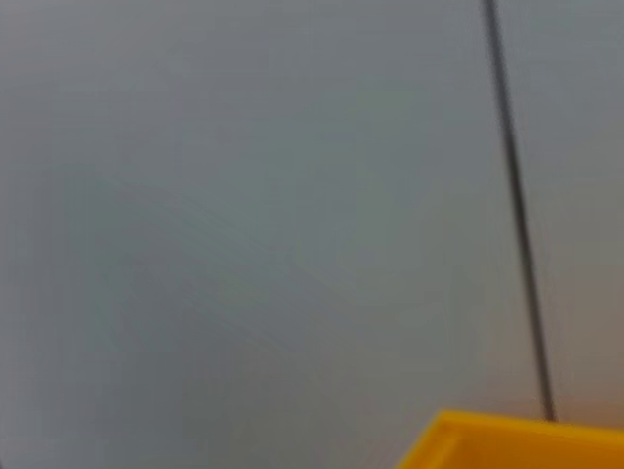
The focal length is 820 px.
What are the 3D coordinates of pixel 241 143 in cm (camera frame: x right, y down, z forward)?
(-3.4, -4.4, 39.7)

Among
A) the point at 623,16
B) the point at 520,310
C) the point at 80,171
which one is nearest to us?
the point at 623,16

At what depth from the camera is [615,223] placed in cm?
32.4

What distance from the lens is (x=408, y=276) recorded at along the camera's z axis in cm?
37.8

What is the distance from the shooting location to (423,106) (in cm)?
34.4

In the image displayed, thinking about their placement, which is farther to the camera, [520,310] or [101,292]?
[101,292]

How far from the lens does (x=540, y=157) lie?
1.077ft

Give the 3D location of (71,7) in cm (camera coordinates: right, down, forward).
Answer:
(-11.6, -11.0, 41.3)

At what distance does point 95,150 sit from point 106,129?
1.5 cm

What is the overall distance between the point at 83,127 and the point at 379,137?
16.9 cm

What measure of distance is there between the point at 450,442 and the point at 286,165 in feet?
0.482

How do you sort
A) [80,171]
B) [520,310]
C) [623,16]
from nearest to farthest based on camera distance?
[623,16]
[520,310]
[80,171]

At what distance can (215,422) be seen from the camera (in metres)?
0.471

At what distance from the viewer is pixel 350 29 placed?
1.140ft

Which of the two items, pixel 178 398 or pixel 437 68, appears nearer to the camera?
pixel 437 68

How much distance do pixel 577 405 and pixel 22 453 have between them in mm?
376

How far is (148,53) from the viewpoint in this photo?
0.402 m

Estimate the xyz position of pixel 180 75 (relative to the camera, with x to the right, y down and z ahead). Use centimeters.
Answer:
(-6.2, -7.6, 39.8)

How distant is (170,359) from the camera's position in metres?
0.471

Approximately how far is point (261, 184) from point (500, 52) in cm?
13.4

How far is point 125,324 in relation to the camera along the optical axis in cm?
47.8

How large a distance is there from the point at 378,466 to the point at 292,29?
0.731 ft

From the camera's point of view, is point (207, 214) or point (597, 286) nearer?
point (597, 286)
